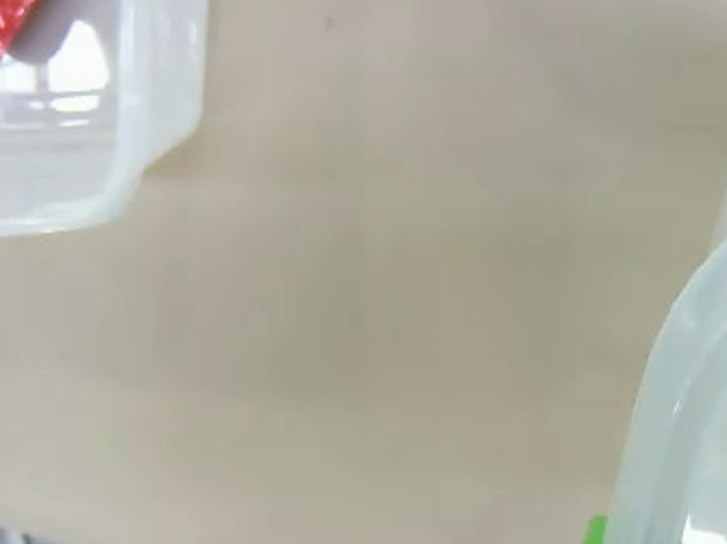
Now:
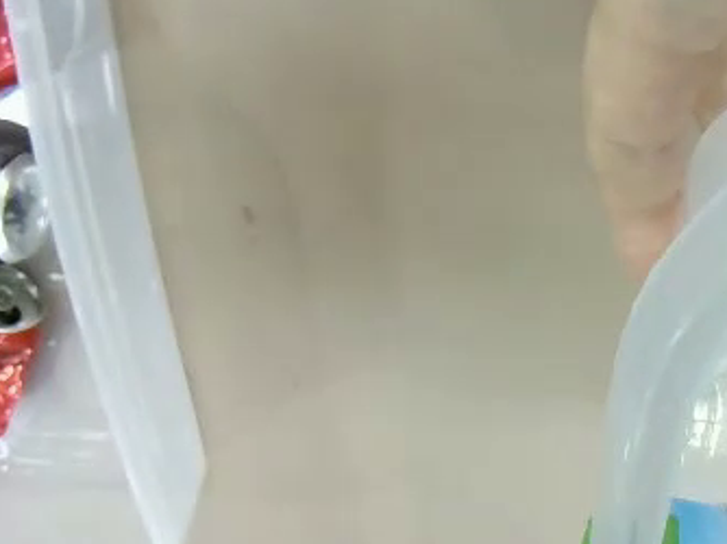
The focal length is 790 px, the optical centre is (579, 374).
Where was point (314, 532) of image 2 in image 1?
[303, 230]
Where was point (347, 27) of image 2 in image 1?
out of view
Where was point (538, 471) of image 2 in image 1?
[581, 158]
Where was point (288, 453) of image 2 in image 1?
[295, 115]
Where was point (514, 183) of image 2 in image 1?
out of view
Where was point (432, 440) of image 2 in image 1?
[464, 104]
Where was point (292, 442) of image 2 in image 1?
[303, 101]
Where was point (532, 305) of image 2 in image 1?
out of view
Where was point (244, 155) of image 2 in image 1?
out of view
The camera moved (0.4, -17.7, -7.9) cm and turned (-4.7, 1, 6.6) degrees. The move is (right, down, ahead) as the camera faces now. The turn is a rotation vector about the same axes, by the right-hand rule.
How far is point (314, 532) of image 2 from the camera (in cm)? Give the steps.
Match in image 1: (303, 230)
Lens distortion: too large to triangulate
Depth ≈ 44.1 cm
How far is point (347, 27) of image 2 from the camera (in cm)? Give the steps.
Match in image 1: out of view, so can't triangulate
Depth ≈ 30.3 cm
